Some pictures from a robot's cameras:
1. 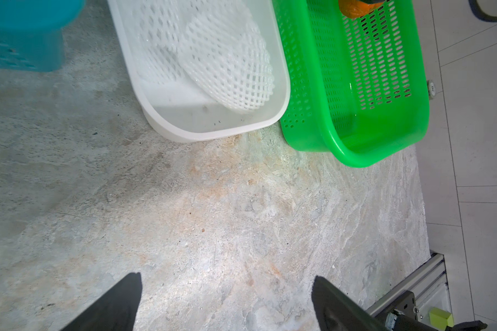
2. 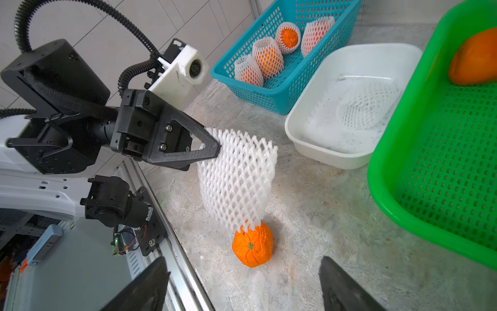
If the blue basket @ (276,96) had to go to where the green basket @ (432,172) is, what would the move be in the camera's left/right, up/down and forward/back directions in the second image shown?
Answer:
right by 21.4 centimetres; down by 14.6 centimetres; back by 10.6 centimetres
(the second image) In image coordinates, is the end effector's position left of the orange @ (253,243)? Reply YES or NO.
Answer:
YES
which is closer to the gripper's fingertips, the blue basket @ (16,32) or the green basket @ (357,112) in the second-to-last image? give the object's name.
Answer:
the blue basket
